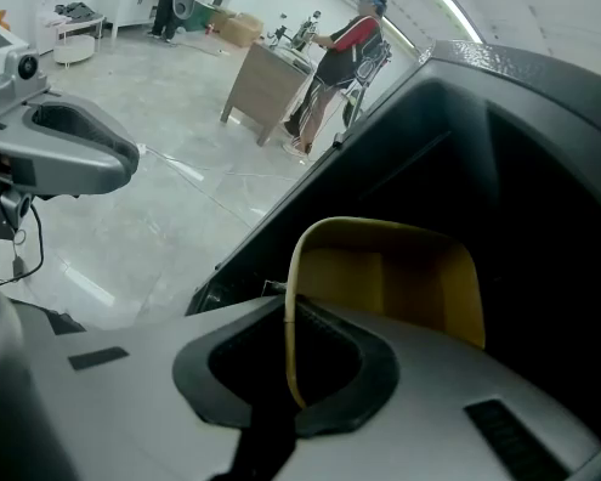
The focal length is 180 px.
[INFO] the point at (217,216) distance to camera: 103.5 centimeters
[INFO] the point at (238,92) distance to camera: 110.6 centimeters
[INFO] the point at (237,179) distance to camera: 122.4 centimeters
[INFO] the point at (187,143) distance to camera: 105.6 centimeters
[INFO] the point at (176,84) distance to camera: 114.8 centimeters
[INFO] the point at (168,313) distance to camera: 70.7 centimeters
